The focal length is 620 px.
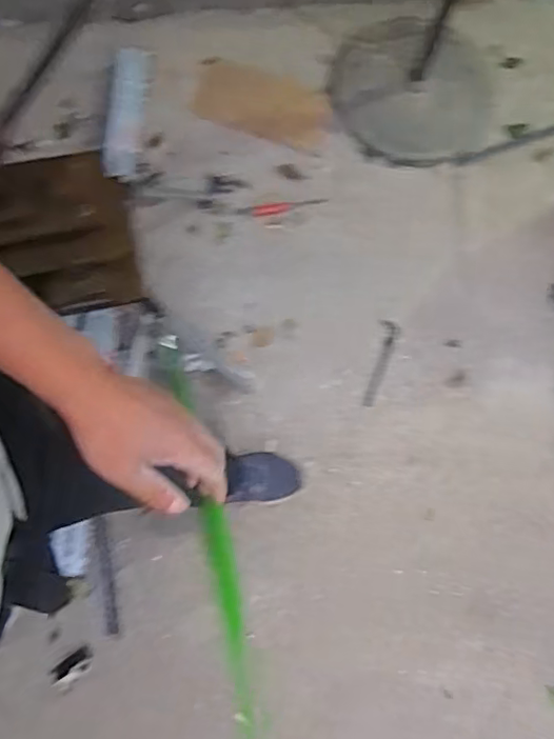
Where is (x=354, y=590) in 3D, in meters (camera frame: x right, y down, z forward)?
(0.169, 0.482, 1.340)

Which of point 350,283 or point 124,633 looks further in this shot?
point 350,283

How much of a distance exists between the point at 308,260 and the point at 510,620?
0.96m

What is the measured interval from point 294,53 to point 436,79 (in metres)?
0.39

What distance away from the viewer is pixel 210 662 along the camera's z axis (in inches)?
50.11

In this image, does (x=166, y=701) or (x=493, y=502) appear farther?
(x=493, y=502)

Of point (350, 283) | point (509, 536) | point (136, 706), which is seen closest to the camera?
point (136, 706)

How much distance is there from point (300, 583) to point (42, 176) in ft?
3.10

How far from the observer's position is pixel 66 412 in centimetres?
47.2

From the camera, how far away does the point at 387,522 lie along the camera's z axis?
1.39 meters

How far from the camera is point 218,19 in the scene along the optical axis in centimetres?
172.9

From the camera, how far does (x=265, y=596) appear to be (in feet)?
4.32

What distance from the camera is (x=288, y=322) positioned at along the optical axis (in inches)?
60.16

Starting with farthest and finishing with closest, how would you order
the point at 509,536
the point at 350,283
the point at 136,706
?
the point at 350,283 > the point at 509,536 > the point at 136,706

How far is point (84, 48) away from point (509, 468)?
5.131ft

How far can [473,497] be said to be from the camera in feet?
4.63

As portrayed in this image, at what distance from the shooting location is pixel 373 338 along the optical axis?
152.7cm

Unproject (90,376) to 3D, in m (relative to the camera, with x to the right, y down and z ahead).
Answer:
(-0.142, 0.005, 0.472)

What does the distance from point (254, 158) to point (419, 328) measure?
1.991ft

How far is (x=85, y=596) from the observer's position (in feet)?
4.23

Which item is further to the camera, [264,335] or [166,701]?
[264,335]

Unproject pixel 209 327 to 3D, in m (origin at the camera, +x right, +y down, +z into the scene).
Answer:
(-0.163, -0.099, 1.495)

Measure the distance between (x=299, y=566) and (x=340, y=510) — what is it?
15.5 cm
